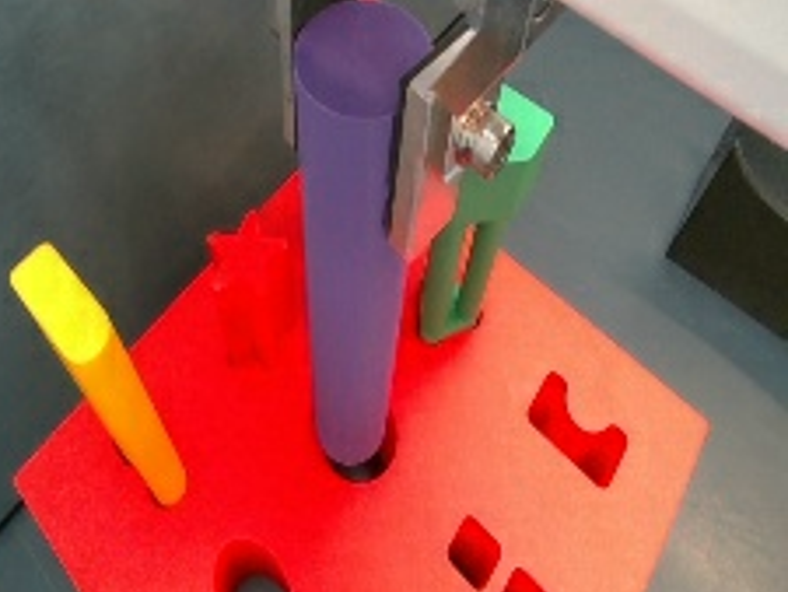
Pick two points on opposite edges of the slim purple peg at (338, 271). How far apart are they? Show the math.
True span ≈ 14.0 cm
Endpoints: (320, 440), (367, 5)
Span in the image = √((367 - 320)² + (440 - 5)²) = 438 px
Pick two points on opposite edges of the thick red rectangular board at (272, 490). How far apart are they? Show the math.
True span ≈ 30.0 cm
Endpoints: (19, 490), (684, 490)
Span in the image = 684 - 19 = 665 px
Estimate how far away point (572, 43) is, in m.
0.452
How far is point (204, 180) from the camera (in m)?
0.338
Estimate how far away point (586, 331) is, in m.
0.278
